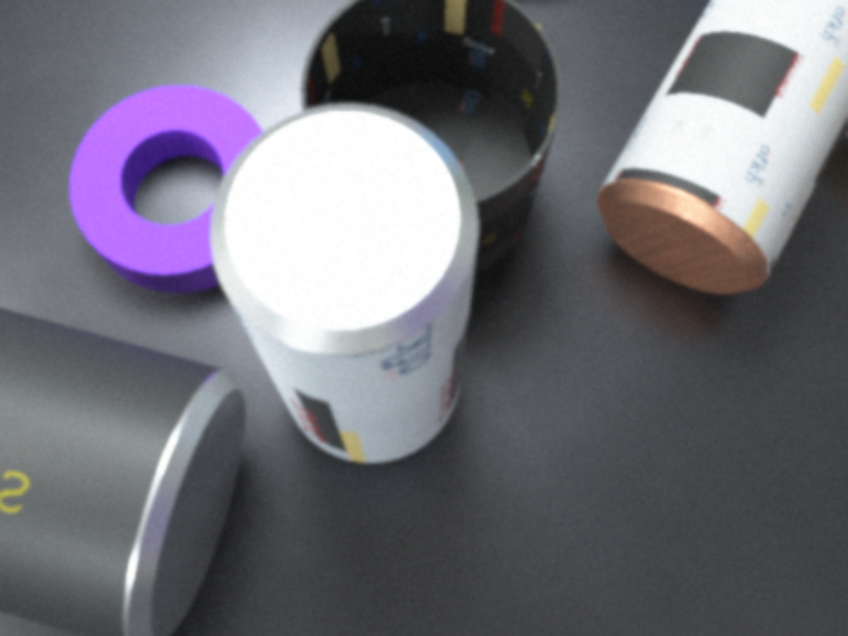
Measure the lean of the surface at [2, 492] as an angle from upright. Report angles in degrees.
75 degrees.
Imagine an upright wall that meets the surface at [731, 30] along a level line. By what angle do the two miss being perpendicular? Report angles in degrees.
37 degrees.
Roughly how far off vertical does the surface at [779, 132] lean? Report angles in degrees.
69 degrees.
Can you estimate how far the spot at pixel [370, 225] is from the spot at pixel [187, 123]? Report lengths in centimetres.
15.3 cm.
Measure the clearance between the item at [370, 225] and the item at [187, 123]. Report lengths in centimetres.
2.7 cm.
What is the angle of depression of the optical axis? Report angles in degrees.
74 degrees.
